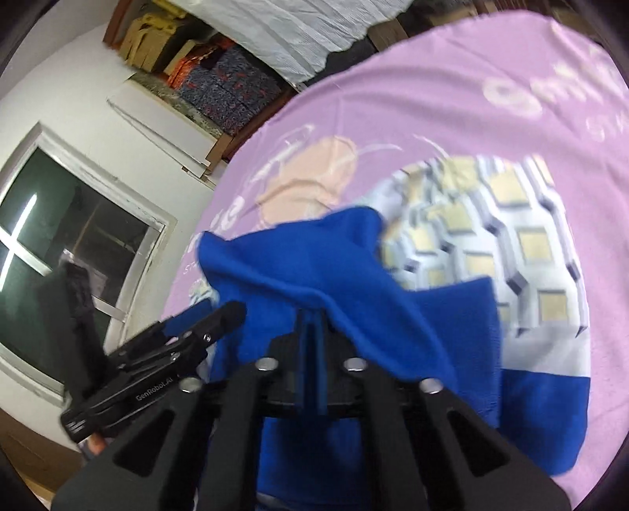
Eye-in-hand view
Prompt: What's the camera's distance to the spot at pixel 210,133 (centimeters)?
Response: Roughly 125.7cm from the viewpoint.

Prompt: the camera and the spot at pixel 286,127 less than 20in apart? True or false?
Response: true

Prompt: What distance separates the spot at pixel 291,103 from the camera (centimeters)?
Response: Roughly 46.2cm.

